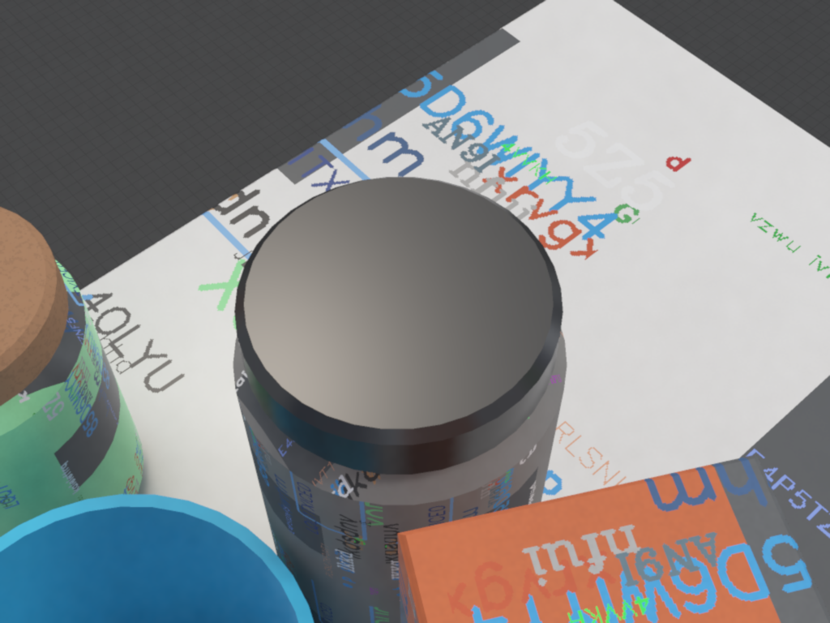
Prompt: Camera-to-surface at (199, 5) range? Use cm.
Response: It's 140.4 cm away.

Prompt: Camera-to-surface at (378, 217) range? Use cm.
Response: It's 22.1 cm away.

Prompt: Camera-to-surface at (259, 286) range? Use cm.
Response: It's 21.1 cm away.

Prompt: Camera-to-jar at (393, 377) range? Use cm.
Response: It's 20.0 cm away.

